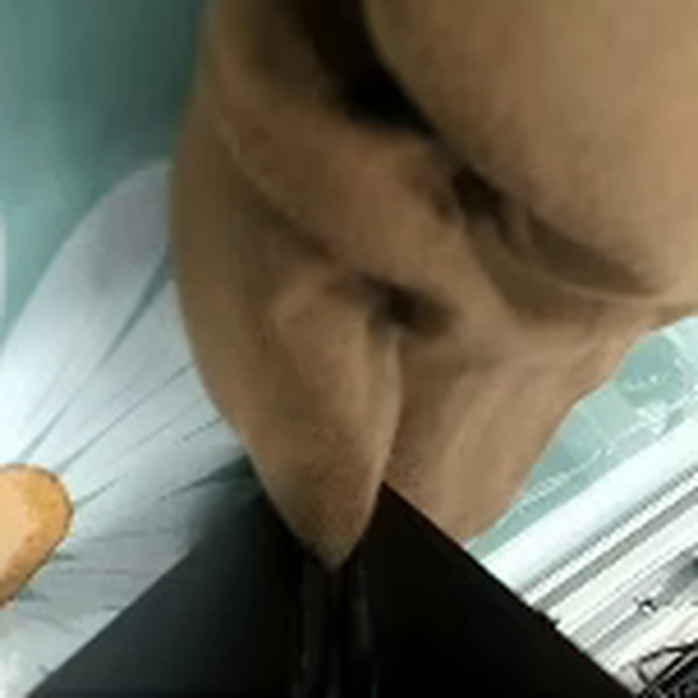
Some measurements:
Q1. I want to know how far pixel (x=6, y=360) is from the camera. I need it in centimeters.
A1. 12.2

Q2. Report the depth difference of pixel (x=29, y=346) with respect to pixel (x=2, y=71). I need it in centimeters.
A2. 2.7

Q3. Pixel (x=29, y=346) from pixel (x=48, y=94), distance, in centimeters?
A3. 3.3

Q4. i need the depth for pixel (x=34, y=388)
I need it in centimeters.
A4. 12.8

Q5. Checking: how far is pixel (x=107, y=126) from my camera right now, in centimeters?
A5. 10.7

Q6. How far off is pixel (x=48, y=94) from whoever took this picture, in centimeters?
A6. 10.0

